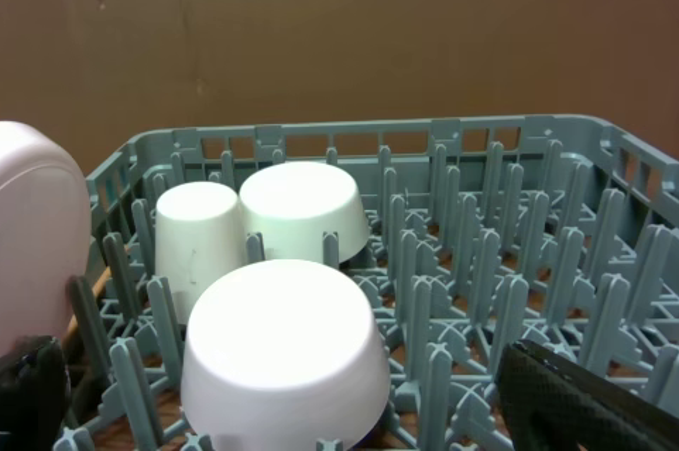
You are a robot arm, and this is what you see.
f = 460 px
Compute the lateral displacement of the small white cup at (199, 233) from the center of the fingertips.
left 5.5 cm
What's the straight-line gap from fingertip to the white bowl at (284, 386)?
11.6 cm
How far must the jaws travel forward to reach the level of the small white cup at (199, 233)?
19.0 cm
